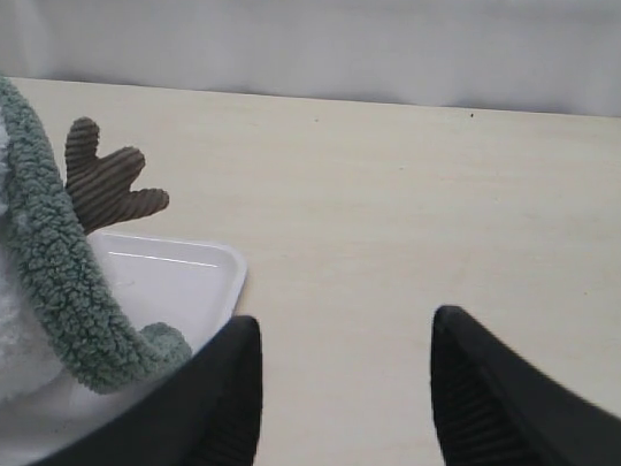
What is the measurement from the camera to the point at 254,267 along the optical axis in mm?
444

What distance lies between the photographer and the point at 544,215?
527 mm

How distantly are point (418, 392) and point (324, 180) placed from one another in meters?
0.257

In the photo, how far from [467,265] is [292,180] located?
0.621ft

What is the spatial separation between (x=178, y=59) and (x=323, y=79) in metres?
0.179

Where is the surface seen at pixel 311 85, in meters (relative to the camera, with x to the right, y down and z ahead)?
(0.001, -0.184, 0.706)

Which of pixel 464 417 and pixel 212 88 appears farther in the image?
pixel 212 88

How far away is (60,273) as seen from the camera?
0.236 metres

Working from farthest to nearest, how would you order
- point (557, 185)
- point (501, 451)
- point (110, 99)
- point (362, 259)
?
point (110, 99) > point (557, 185) > point (362, 259) > point (501, 451)

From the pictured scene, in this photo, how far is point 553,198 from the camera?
55.2 centimetres

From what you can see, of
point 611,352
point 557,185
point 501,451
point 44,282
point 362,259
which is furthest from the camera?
point 557,185

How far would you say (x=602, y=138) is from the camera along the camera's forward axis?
2.205 ft

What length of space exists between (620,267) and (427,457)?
262 mm

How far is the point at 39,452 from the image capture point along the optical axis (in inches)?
12.15

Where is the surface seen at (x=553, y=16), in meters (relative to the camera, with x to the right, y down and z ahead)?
(0.274, -0.243, 0.630)

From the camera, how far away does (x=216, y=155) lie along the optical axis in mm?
581

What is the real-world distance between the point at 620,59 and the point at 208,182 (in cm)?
49.7

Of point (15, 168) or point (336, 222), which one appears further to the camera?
point (336, 222)

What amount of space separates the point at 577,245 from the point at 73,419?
0.412m

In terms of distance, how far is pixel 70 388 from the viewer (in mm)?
343

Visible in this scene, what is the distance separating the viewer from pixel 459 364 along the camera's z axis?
3.83 inches

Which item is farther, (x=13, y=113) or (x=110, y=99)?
(x=110, y=99)

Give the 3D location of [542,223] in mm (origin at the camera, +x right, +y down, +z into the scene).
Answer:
(212, -8, 516)
